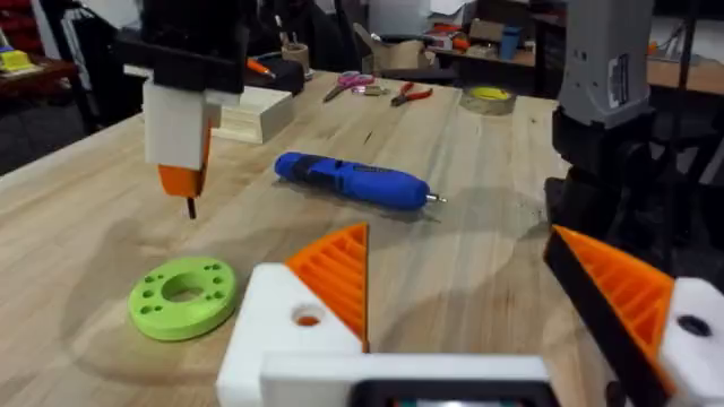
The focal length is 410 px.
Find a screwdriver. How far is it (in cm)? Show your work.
Position in the image: (353, 183)
Opposite edges: (275, 163), (443, 200)
Span in the image = sqrt((443 - 275)**2 + (200 - 163)**2) = 172 px
Physical span ~ 22.3 cm
Depth = focal length * physical span / span in the image = 410 * 22.3 / 172 = 53.2 cm
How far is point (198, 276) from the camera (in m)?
0.377
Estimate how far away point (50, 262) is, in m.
0.410
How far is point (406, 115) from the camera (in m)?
0.778
